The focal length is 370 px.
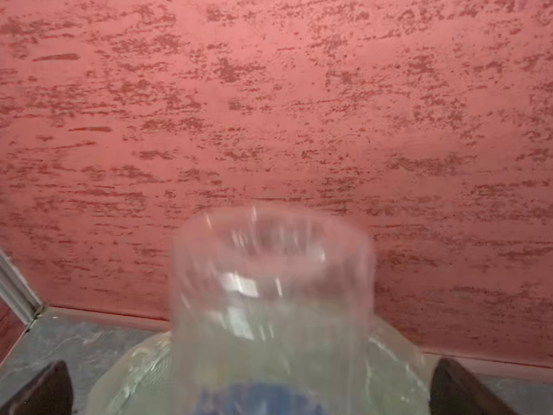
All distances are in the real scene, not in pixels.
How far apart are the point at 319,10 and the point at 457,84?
135mm

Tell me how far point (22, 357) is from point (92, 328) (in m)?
0.130

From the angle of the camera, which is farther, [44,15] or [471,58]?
[44,15]

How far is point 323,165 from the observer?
40.7 centimetres

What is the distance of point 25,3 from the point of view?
34.3cm

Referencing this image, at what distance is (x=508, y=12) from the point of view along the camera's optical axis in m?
0.287

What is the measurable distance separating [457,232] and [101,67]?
0.429m

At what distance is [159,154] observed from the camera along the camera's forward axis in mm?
442

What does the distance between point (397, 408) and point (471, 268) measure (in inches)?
9.10

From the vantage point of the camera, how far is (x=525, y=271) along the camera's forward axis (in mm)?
457

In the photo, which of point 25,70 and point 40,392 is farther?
point 25,70

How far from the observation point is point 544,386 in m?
0.536

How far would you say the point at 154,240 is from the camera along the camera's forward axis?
557 millimetres

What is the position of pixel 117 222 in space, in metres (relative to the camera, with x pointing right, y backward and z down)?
(-0.244, -0.547, 0.020)

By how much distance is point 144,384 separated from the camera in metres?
0.306

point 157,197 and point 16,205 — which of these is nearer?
point 157,197

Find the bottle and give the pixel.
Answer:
[267,307]

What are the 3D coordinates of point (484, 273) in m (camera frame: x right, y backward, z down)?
(0.244, -0.471, 0.071)
